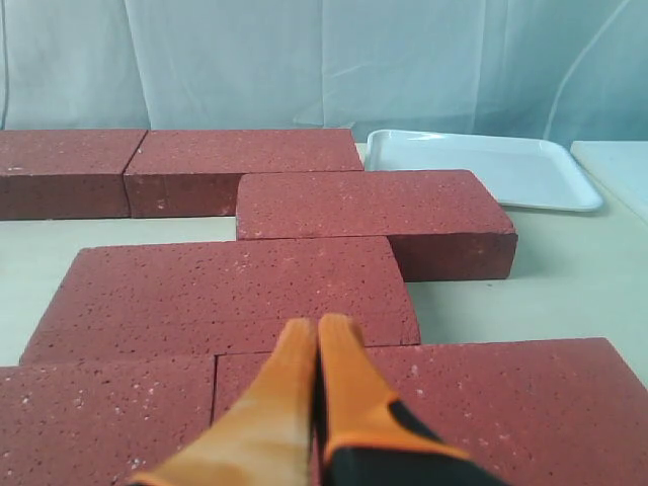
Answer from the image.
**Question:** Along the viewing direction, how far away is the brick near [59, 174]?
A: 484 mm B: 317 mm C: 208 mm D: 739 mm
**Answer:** A

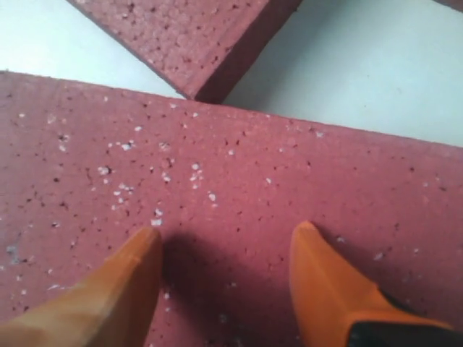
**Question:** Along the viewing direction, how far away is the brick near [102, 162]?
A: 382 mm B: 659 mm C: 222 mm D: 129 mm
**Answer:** D

